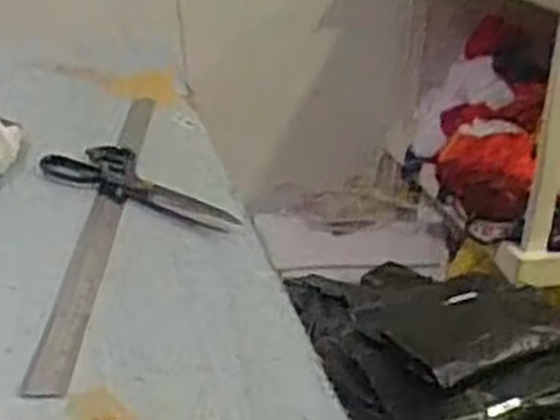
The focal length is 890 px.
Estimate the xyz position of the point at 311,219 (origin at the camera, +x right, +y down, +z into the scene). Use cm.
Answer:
(7.7, 2.3, 218.2)

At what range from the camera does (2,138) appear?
3.023 ft

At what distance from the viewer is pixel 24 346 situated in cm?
63.0

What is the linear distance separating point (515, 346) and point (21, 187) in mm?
637

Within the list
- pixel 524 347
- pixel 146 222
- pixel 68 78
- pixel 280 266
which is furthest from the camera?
pixel 280 266

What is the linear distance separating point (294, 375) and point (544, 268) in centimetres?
106.2

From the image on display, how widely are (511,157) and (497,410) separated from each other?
595 mm

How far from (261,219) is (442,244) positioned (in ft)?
1.418

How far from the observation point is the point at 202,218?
0.815 metres

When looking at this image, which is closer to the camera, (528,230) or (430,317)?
(430,317)

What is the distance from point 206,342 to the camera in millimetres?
627

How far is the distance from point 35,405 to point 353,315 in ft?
2.222

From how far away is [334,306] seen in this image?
1.276 meters

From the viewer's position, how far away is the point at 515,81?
157.9 centimetres

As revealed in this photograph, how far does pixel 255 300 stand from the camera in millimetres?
677

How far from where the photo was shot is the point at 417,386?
3.544 ft

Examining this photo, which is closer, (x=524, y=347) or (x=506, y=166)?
(x=524, y=347)

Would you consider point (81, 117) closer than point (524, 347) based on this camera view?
No

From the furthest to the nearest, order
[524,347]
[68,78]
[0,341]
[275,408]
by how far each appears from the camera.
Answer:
1. [68,78]
2. [524,347]
3. [0,341]
4. [275,408]

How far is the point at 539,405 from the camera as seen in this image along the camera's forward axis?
1.098 m

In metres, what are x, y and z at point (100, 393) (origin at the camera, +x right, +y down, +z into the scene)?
(-0.114, 0.117, 0.571)

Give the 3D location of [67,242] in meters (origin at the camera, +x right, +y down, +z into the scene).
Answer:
(-0.179, 0.028, 0.762)

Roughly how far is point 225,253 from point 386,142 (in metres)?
1.400
